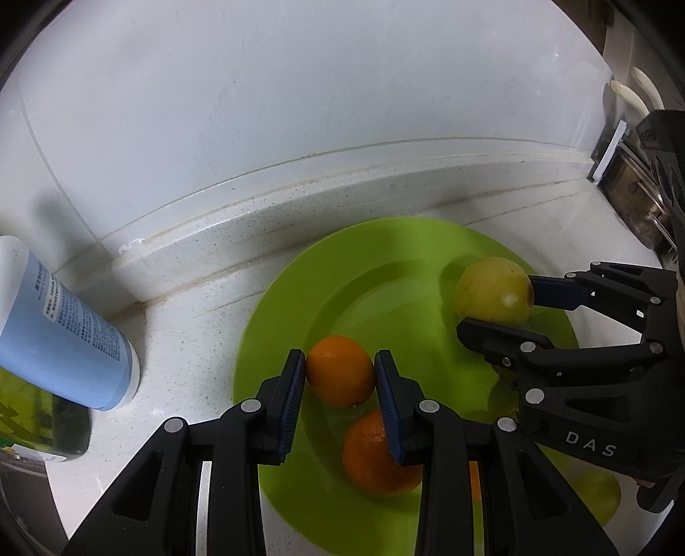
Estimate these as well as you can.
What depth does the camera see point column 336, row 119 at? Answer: 13.7 cm
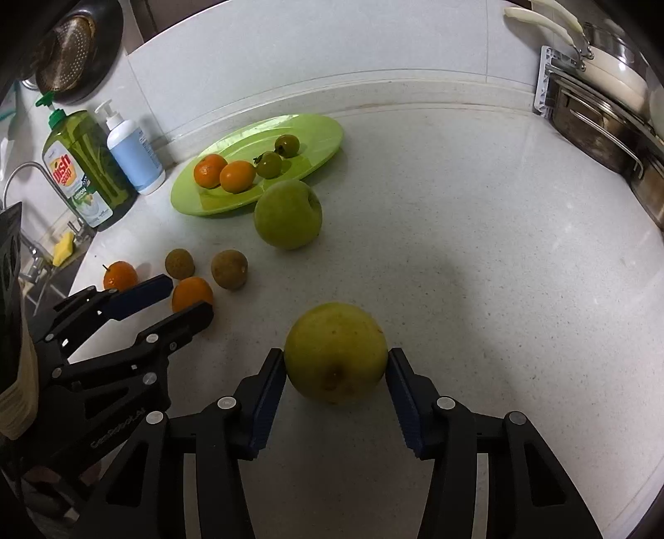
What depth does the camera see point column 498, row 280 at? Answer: 14.8 cm
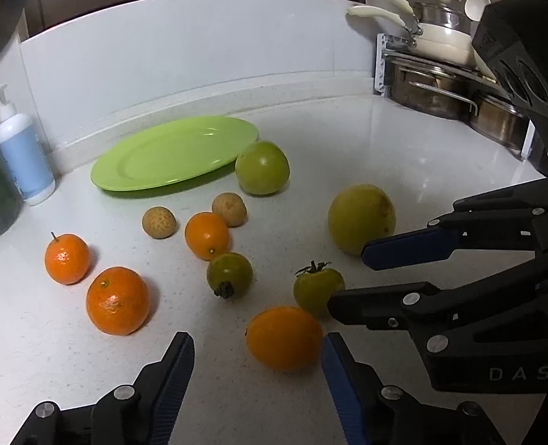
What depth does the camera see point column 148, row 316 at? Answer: 16.2 cm
